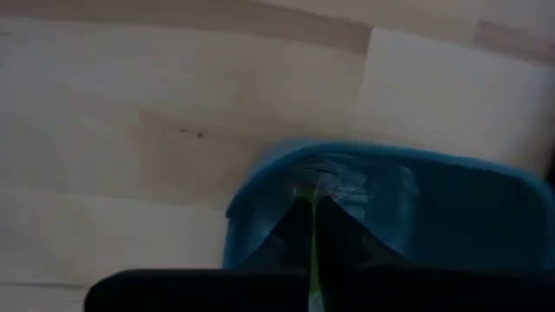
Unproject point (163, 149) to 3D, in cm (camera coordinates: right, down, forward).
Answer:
(-5.1, -0.3, 12.4)

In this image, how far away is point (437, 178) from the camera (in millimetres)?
130

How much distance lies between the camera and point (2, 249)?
0.13 metres

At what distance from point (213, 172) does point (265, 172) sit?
24 millimetres

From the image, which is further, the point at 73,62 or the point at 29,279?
the point at 29,279

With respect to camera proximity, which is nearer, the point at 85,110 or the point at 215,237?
the point at 85,110

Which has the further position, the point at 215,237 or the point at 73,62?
the point at 215,237

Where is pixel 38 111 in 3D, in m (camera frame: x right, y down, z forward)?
(-0.099, -0.019, 0.115)

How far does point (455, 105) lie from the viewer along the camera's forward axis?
13.3cm

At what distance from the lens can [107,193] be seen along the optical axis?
126 millimetres

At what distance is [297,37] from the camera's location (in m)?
0.12

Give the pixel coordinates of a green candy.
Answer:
(313, 251)

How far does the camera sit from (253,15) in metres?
0.11

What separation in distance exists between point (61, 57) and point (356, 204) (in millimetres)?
141

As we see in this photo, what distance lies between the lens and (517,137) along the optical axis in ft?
0.46

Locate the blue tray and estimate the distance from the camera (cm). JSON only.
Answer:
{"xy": [451, 216], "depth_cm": 13.0}

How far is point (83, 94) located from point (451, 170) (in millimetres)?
163

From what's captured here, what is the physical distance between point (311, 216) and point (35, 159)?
4.73 inches

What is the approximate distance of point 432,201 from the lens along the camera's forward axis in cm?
13.3
